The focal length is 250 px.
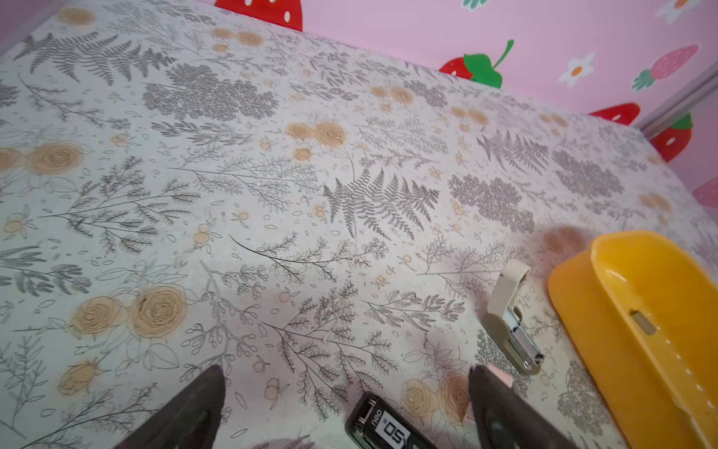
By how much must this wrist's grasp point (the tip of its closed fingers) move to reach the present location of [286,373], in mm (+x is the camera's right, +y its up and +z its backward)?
(-49, -52, -107)

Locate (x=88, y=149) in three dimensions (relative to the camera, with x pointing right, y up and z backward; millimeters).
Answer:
(-261, 81, -252)

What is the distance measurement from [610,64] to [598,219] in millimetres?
369

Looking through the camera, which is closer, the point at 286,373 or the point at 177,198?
the point at 286,373

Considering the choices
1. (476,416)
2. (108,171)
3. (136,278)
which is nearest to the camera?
(476,416)

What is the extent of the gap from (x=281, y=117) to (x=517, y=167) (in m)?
0.37

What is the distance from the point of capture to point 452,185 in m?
0.35

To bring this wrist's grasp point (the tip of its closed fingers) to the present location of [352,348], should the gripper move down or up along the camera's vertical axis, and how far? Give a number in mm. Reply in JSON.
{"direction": "down", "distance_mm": 42}

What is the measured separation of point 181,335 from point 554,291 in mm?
375

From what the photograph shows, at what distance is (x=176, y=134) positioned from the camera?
0.933ft

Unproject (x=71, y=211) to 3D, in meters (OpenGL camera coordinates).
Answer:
(-0.245, 0.020, -0.221)

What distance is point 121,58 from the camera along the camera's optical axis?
12.65 inches

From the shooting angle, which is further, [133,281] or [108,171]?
[108,171]

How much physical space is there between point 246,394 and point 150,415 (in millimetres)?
62

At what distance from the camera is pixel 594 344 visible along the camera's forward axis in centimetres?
24.7

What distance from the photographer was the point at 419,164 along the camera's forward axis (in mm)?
356

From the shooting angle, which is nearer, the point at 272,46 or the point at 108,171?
the point at 108,171

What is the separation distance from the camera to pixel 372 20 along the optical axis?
46.8cm

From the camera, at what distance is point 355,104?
38.8 centimetres

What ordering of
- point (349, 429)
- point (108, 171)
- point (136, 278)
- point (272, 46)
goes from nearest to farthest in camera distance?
point (349, 429), point (136, 278), point (108, 171), point (272, 46)

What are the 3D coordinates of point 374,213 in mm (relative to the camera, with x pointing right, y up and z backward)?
(30, 23, -296)

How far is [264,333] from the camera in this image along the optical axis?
0.692ft

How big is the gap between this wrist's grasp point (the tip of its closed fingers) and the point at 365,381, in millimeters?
134

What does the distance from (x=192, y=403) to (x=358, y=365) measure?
0.16 metres

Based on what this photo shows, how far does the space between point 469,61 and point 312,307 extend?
57.1cm

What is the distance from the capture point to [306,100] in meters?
0.36

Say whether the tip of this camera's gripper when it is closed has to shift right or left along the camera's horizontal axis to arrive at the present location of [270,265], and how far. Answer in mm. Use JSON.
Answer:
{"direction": "left", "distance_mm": 73}
